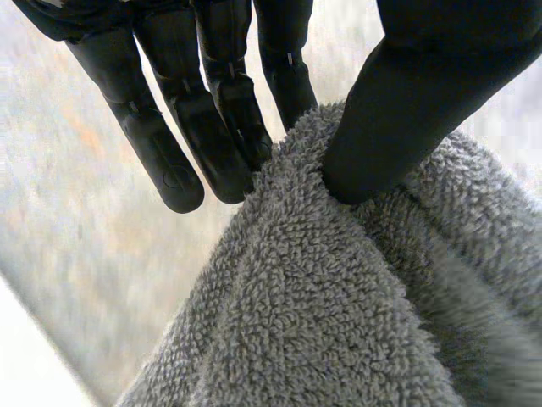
Please tell me the depth of the point at column 87, row 323 as seen from the camera. [cm]

49.5

The point at column 497, row 129 — depth? [cm]

62.4

Tell me the distance from the camera to the point at column 20, row 244. [cm]

50.3

